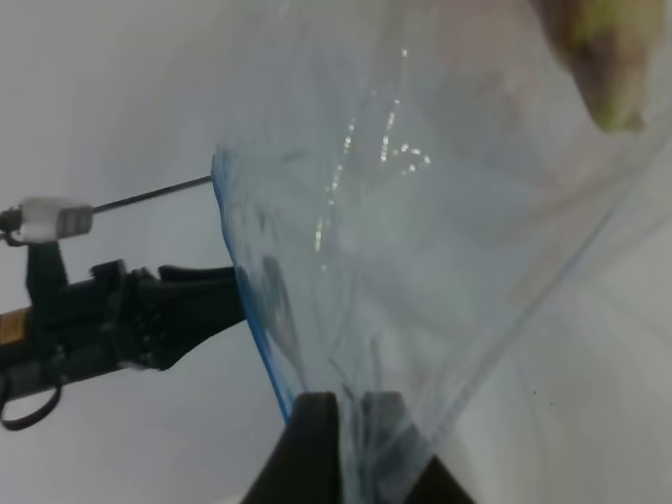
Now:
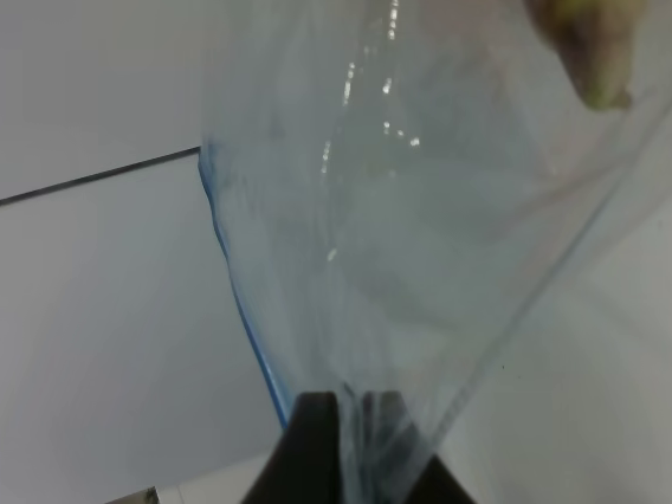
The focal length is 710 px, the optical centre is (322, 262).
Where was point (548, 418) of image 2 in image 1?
[579, 443]
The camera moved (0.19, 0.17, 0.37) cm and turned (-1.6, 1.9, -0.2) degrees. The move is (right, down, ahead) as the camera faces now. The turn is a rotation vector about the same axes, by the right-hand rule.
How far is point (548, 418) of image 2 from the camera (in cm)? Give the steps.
Same point in image 1: (579, 443)
Lens distortion: small
With the camera's turn undone = (579, 443) rotated by (1.6, -1.9, 0.2) degrees = (550, 421)
Parallax in y = 421 − 418 = 3 px, too small to triangulate
Estimated depth ≈ 35.4 cm
